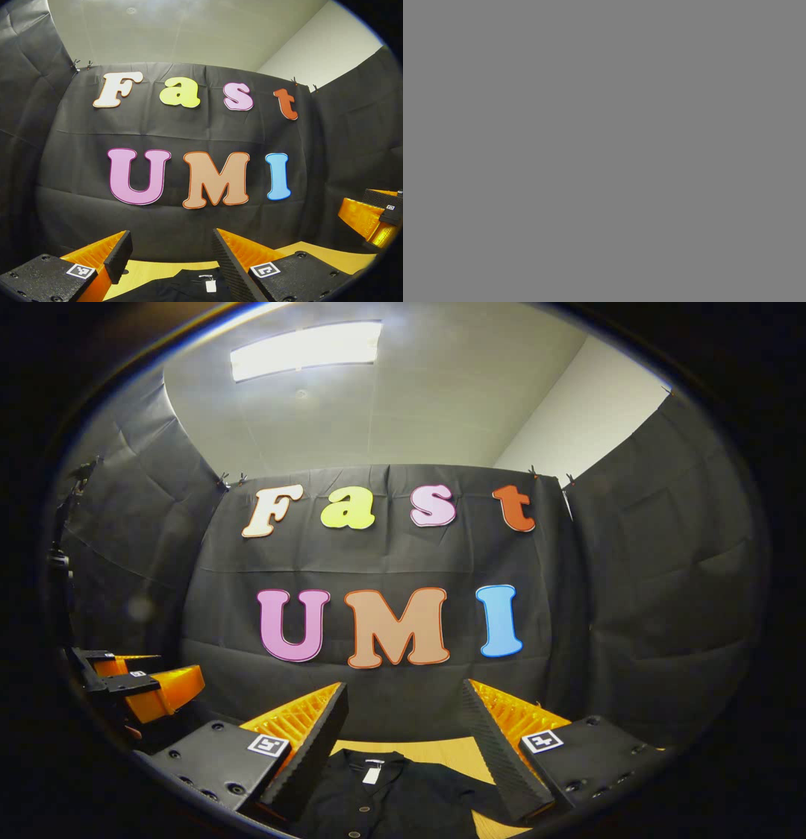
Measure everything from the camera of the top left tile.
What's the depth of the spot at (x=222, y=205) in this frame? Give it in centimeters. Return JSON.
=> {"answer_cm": 73.0}
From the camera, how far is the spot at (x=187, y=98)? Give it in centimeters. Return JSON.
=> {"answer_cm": 86.6}
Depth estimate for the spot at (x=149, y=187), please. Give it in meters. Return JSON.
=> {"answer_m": 0.691}
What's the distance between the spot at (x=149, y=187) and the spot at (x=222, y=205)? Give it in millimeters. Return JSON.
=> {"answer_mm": 350}
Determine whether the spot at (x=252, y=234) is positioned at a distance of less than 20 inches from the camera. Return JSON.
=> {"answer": false}
